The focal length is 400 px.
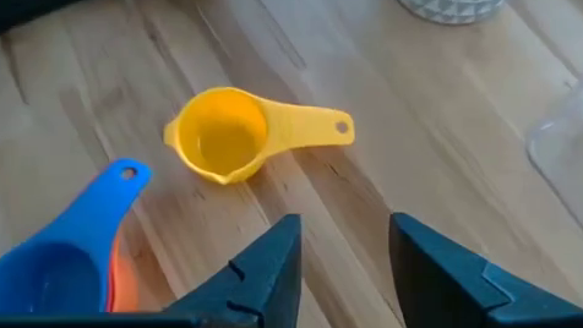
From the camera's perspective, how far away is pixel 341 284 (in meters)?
0.300

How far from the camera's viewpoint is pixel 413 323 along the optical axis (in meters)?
0.087

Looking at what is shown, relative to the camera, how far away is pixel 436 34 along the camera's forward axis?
1.219ft

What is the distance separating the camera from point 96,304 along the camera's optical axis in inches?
9.63

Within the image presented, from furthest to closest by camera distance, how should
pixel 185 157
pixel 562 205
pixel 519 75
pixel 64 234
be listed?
pixel 519 75 → pixel 562 205 → pixel 185 157 → pixel 64 234

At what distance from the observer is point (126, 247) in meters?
0.311

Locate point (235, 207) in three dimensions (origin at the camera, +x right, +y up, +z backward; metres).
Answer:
(-0.044, -0.035, -0.320)

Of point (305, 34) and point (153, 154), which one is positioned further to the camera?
point (305, 34)

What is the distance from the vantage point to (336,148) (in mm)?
336

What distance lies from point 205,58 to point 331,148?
0.471 feet

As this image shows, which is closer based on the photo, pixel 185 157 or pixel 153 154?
pixel 185 157

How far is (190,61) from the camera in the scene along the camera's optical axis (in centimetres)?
36.5

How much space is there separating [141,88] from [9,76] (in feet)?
0.390

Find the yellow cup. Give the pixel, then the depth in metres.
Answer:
(223, 135), 0.338 metres

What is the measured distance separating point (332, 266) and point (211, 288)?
24.9 centimetres

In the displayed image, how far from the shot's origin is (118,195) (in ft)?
0.879

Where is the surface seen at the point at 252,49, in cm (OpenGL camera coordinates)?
(-3.5, 10.6, -36.8)

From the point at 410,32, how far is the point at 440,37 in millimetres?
28
